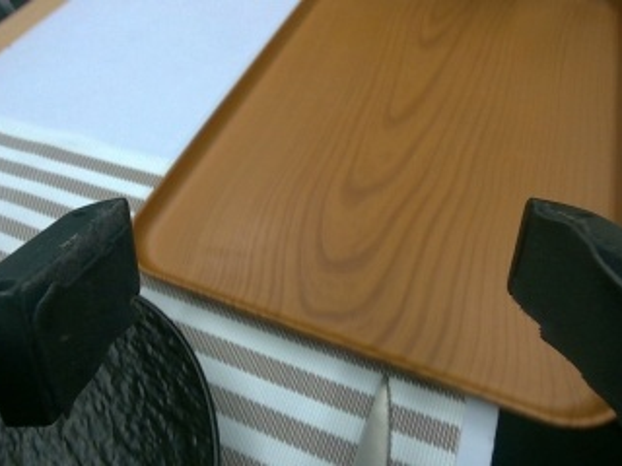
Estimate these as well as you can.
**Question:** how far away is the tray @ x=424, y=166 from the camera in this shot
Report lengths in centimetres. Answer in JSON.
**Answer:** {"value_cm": 28}

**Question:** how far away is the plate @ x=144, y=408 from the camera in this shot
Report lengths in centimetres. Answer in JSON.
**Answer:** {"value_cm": 19}

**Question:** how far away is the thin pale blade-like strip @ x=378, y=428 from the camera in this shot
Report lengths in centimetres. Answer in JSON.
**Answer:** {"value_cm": 19}

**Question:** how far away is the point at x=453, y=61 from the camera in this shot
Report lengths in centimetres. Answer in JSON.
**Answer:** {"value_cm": 34}

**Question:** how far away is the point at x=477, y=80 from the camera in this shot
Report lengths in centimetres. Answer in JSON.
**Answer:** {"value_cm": 32}

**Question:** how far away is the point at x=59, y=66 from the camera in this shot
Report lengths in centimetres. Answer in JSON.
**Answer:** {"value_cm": 39}

